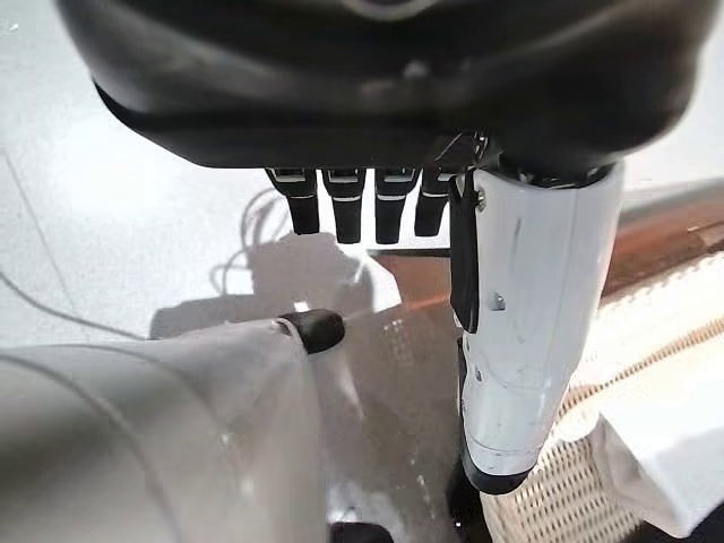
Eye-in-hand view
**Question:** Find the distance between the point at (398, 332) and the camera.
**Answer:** 57.1 centimetres

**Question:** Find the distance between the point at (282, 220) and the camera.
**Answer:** 53.8 centimetres

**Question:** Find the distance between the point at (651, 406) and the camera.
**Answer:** 22.2 centimetres

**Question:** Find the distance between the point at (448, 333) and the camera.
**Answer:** 58.3 centimetres

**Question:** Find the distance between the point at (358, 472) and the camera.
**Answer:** 56.6 centimetres

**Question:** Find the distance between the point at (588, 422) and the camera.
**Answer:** 21.9 centimetres

